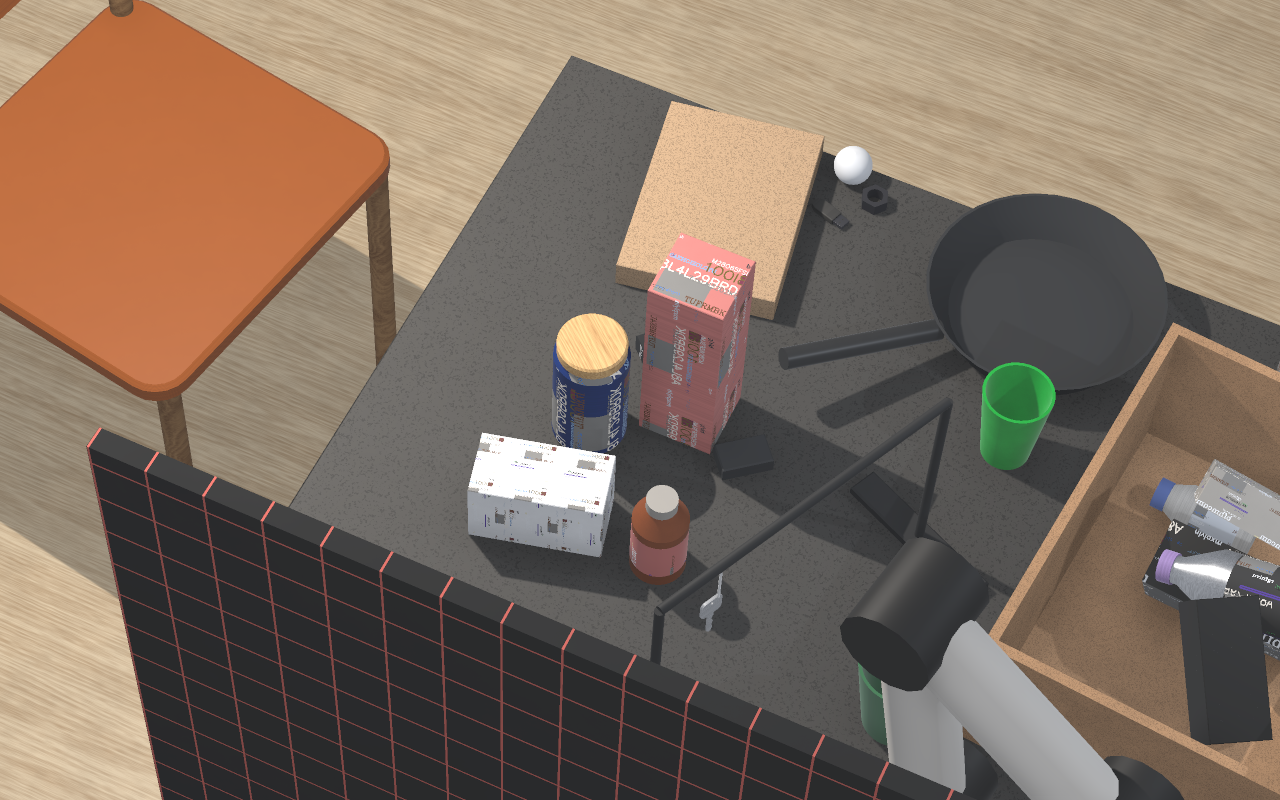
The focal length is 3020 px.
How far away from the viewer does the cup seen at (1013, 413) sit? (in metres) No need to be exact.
Around 2.9 meters
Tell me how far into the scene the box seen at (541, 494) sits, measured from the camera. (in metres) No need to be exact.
Around 2.8 meters
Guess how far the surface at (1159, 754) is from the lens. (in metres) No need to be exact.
Around 2.6 meters
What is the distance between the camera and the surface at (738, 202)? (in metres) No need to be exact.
Around 3.1 meters
